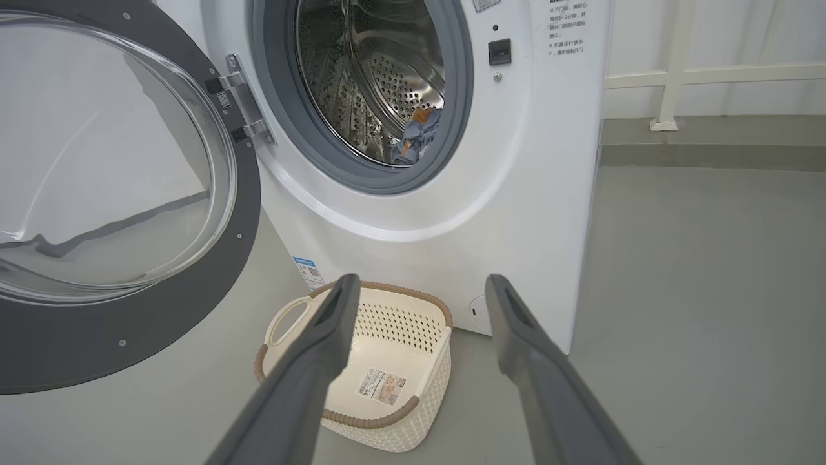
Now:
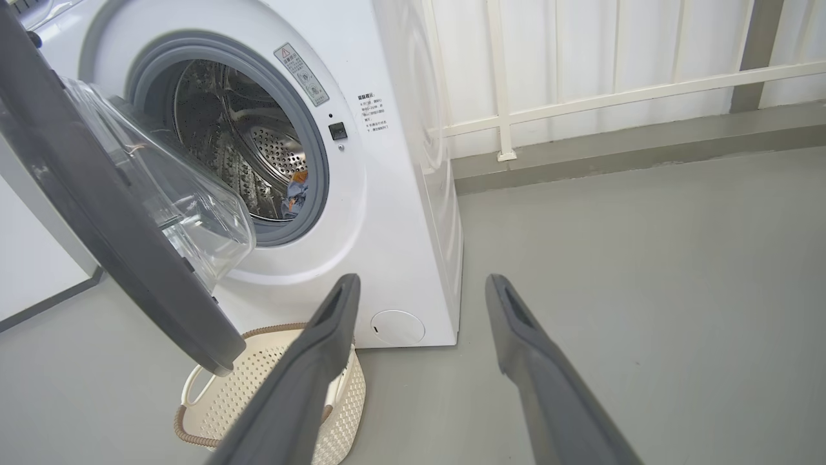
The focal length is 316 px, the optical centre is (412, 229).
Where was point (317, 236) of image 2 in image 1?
[436, 190]
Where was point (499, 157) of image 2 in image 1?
[653, 126]
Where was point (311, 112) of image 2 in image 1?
[468, 21]
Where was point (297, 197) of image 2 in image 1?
[413, 141]
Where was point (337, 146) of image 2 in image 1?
[493, 74]
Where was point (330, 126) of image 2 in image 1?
[490, 45]
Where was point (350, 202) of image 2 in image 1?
[488, 153]
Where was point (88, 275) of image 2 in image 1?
[203, 187]
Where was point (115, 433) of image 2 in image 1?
[208, 341]
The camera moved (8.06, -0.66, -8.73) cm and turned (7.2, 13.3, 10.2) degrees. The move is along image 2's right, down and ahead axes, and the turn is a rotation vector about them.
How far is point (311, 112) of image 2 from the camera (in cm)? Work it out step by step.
In image 1: (468, 21)
Lens distortion: small
Without the rotation = (468, 21) rotated by (-7.2, -13.3, -10.2) degrees = (361, 74)
Parallax in x = 361 - 311 = 50 px
Pixels from centre = 361 - 412 = -51 px
Depth = (focal length * move right - pixels from centre * move ahead) / parallax = (316 * 8.06 - (-51) * (-8.73)) / 50 = (2546.96 - 445.23) / 50 = 2101.73 / 50 = 42.0 cm
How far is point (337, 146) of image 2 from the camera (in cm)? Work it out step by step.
In image 1: (493, 74)
Lens distortion: small
Without the rotation = (493, 74) rotated by (-7.2, -13.3, -10.2) degrees = (393, 119)
Parallax in x = 393 - 337 = 56 px
Pixels from centre = 393 - 412 = -19 px
Depth = (focal length * move right - pixels from centre * move ahead) / parallax = (316 * 8.06 - (-19) * (-8.73)) / 56 = (2546.96 - 165.87) / 56 = 2381.09 / 56 = 42.5 cm
